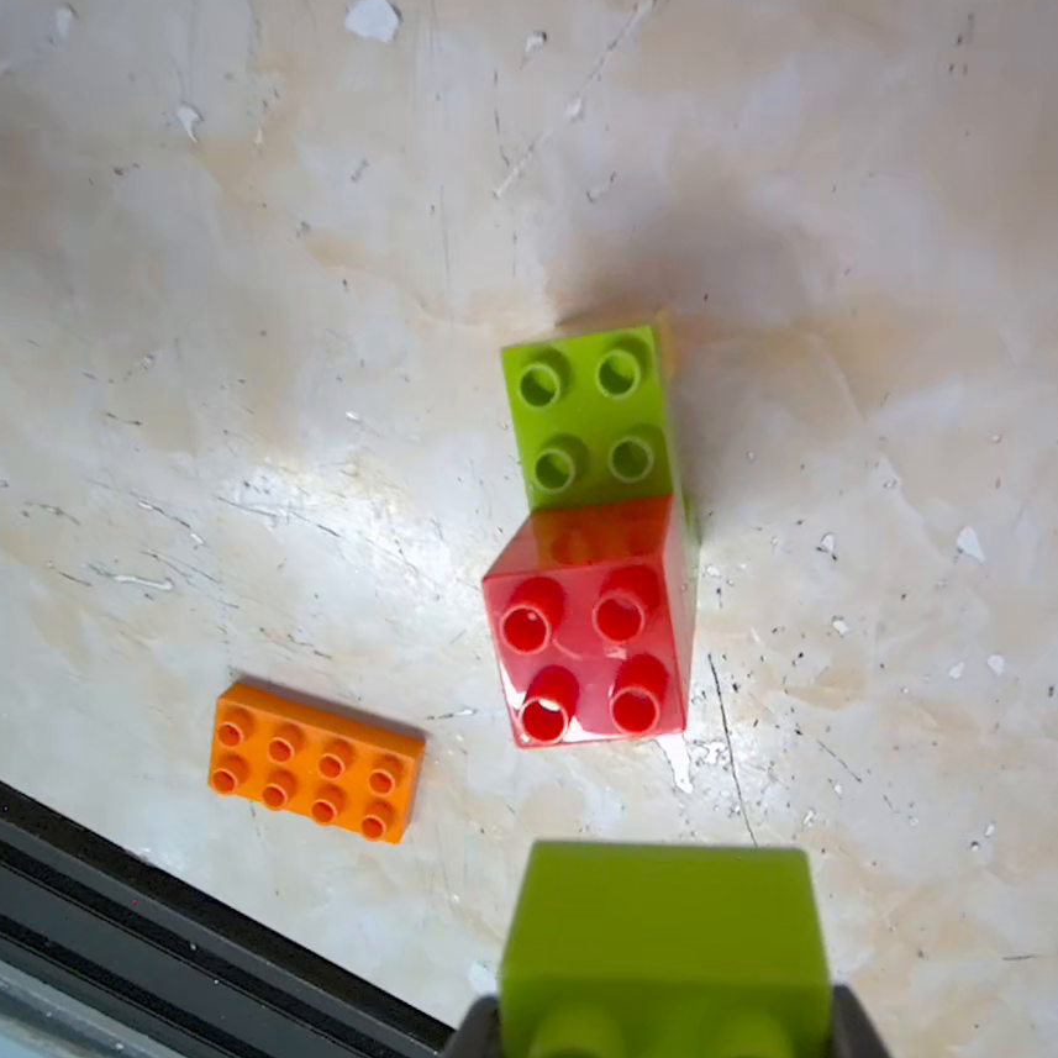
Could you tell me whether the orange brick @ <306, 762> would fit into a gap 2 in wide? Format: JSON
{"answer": true}

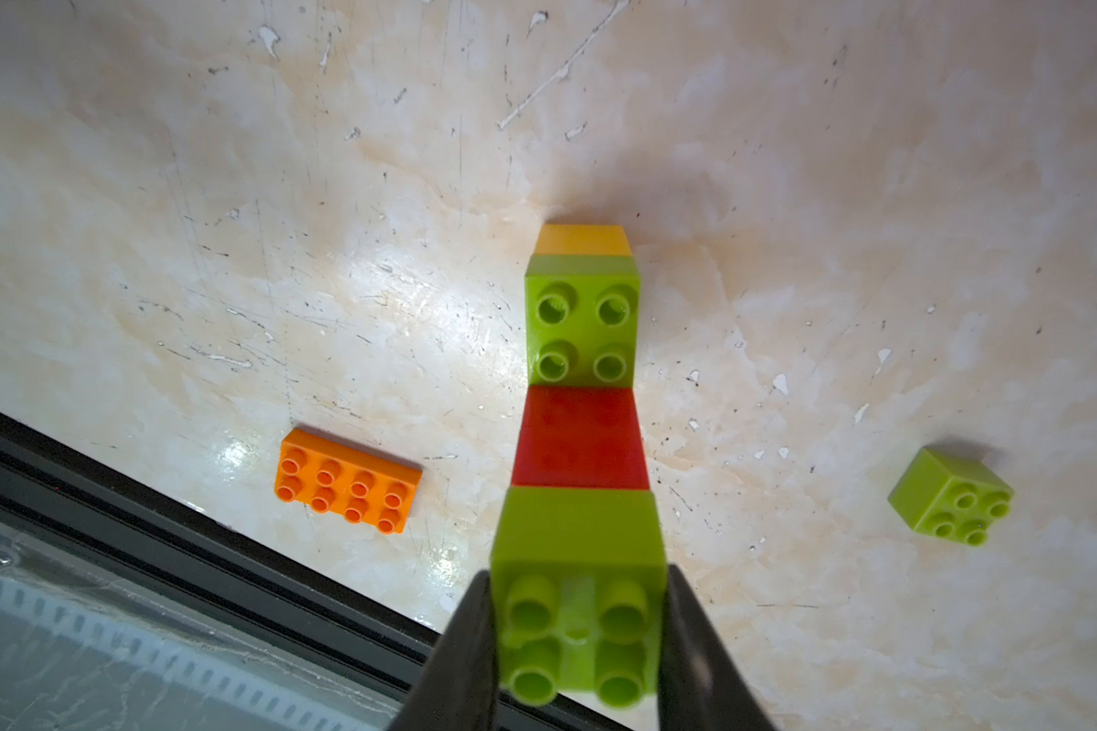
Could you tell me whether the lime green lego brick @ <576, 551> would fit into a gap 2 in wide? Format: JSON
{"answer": true}

